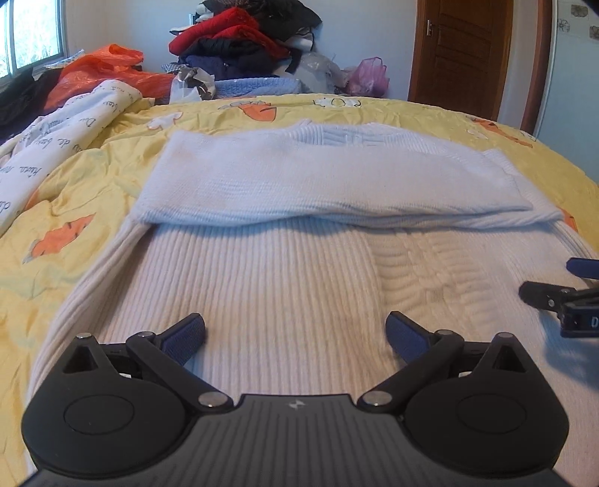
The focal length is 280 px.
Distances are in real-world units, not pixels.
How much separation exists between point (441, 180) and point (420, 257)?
0.105 meters

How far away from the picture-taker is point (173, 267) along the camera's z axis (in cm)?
16.6

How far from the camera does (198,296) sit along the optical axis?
0.154 metres

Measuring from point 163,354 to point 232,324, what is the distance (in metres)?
0.065

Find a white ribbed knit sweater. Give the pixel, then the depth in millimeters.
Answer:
(261, 285), 160 millimeters

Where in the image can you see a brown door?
(464,56)

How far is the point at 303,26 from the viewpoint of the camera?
143.3 centimetres

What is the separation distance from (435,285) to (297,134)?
0.757ft

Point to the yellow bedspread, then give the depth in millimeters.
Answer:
(93, 179), 271 millimeters

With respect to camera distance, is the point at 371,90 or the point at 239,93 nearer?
the point at 239,93

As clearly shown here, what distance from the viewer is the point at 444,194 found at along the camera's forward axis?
0.218 meters

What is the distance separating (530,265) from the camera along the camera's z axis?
17.6 cm

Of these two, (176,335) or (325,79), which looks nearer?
(176,335)

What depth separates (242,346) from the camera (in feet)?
0.436

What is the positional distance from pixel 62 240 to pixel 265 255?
19.7 cm

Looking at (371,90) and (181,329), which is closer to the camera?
(181,329)

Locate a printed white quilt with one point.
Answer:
(60, 139)

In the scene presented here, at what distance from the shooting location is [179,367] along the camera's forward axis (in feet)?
0.236

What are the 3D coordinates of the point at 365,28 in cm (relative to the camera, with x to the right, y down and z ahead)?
(52.2, -165.8, 157.3)

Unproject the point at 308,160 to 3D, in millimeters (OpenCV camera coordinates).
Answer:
(12, -83, 254)

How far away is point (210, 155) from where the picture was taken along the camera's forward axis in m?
0.256
